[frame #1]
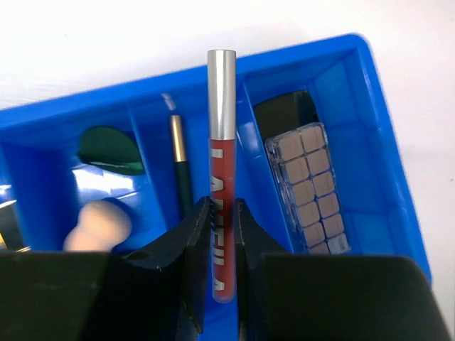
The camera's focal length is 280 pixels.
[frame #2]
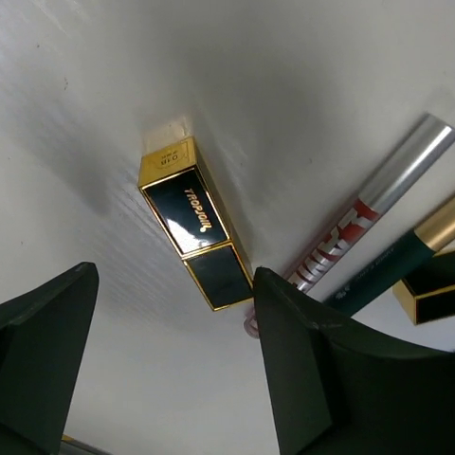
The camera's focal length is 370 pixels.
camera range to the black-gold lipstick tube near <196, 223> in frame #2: 0.139 meters
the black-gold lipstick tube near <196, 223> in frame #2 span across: 0.023 meters
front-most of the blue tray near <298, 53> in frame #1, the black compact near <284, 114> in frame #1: The blue tray
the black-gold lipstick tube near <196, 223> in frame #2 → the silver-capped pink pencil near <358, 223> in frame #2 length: 0.069 meters
